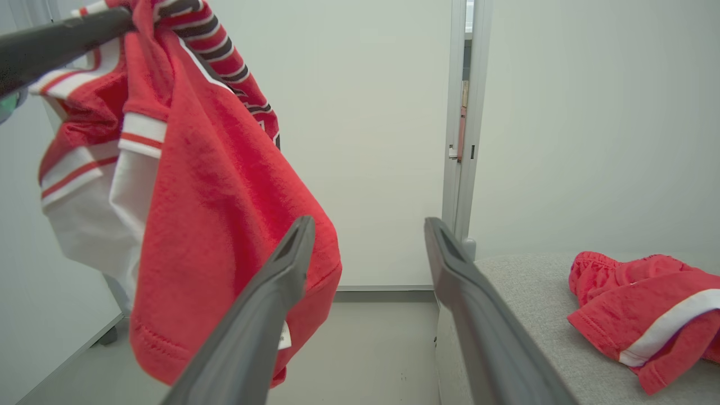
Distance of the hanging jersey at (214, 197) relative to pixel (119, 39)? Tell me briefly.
Looks like 10.7 centimetres.
